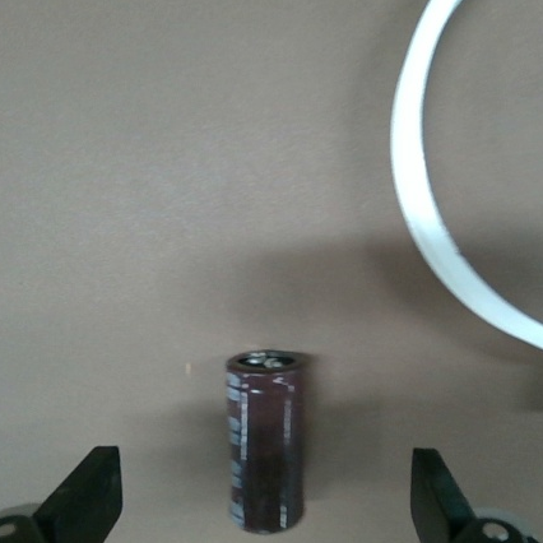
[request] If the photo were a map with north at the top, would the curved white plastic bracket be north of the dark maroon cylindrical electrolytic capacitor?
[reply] yes
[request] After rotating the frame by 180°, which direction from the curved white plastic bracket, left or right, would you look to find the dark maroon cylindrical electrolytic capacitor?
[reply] right
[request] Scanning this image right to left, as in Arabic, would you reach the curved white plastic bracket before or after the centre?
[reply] before
